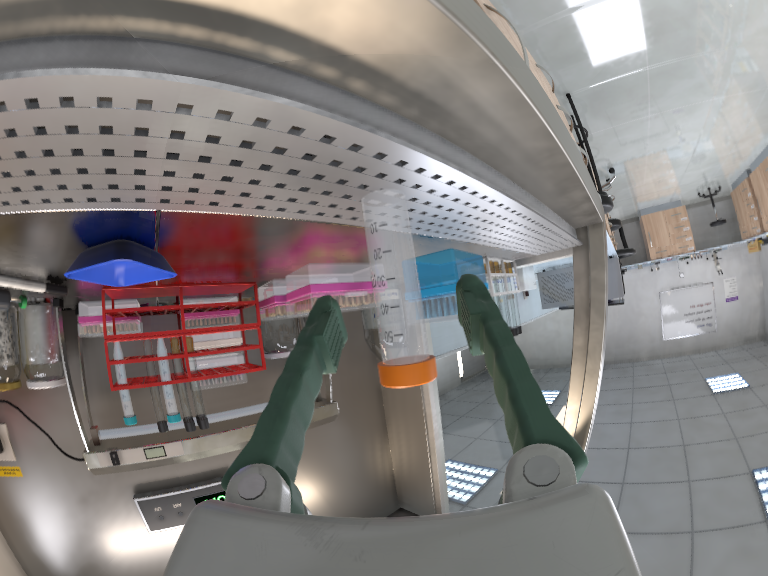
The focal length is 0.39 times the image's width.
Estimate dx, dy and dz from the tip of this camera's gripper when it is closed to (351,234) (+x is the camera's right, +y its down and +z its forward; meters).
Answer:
(-0.038, -0.062, 0.086)

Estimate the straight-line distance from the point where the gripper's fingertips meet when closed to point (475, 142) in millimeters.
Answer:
124

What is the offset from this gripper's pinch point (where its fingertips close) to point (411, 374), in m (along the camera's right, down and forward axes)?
(0.006, 0.034, -0.015)

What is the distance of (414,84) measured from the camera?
11.9 cm

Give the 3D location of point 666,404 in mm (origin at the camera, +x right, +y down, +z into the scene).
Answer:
(3448, 1422, 2266)

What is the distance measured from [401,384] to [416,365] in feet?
0.045

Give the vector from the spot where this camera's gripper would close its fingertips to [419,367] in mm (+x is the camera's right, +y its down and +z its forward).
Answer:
(11, 31, -14)

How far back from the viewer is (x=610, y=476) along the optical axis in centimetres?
162.3

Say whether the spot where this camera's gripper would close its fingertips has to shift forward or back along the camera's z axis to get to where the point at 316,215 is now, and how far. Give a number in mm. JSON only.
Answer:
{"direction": "forward", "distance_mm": 25}

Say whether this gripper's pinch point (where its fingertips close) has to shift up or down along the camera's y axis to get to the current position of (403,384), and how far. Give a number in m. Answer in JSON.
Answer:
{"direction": "down", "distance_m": 0.040}

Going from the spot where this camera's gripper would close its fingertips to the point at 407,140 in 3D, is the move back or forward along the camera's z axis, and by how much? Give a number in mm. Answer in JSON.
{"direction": "back", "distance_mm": 30}

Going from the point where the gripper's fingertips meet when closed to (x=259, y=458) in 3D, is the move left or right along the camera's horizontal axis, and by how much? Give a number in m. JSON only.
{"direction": "left", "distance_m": 0.048}

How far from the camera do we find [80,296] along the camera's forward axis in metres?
0.284

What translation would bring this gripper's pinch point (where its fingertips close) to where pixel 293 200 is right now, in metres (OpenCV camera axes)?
(-0.065, -0.067, -0.004)

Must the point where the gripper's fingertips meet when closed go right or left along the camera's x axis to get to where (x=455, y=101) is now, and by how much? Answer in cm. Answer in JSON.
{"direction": "right", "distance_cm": 2.9}

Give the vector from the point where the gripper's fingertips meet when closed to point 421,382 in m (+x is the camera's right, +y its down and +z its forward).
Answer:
(0.012, 0.039, -0.015)

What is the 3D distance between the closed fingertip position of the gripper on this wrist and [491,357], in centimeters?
7.1

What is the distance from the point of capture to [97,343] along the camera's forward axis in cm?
40.8

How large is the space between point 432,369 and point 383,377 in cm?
2.9
